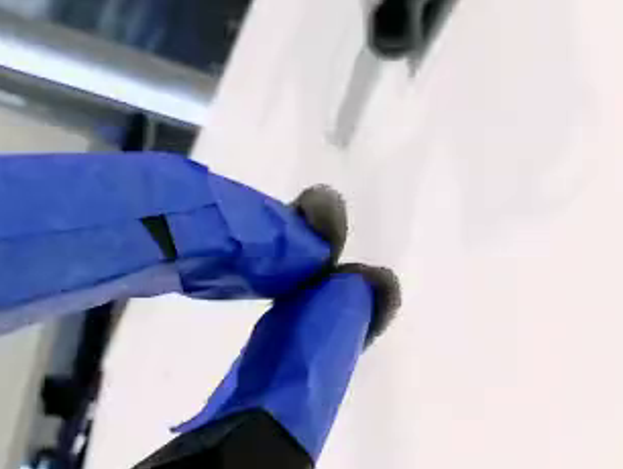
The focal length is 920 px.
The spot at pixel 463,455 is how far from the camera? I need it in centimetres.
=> 25.0
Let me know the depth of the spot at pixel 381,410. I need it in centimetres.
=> 30.6
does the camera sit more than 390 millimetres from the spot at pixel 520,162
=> no
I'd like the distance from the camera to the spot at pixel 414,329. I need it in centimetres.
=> 30.0
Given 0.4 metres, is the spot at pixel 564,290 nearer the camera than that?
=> yes
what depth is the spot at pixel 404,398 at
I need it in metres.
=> 0.293
